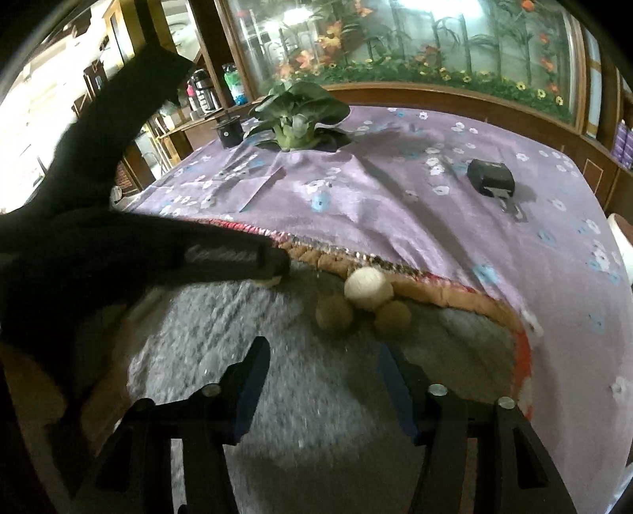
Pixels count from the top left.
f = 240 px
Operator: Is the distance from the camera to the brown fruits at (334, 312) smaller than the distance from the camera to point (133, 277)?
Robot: No.
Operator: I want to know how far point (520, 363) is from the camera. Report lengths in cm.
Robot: 9.6
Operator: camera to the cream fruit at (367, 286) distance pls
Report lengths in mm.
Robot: 140
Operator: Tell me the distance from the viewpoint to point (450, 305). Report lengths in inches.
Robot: 5.1
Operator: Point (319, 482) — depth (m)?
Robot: 0.094
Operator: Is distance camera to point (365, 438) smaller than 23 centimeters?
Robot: Yes.
